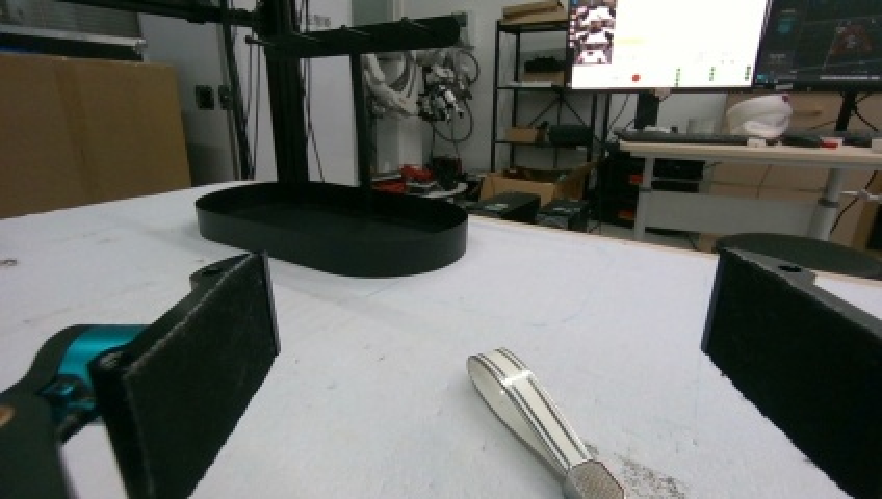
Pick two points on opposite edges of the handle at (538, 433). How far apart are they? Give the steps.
Real span ≈ 1.9 cm
Edges: (524, 445), (562, 416)
Span in pixels = √((562 − 524)² + (445 − 416)²) = 48 px
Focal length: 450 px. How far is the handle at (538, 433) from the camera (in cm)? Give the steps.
Depth = focal length × real span / span in pixels = 450 × 1.9 / 48 = 17.8 cm
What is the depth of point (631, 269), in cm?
36.6
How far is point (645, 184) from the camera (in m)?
1.72
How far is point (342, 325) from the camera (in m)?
0.28
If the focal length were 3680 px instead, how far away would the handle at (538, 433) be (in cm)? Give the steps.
Depth = focal length × real span / span in pixels = 3680 × 1.9 / 48 = 145.7 cm
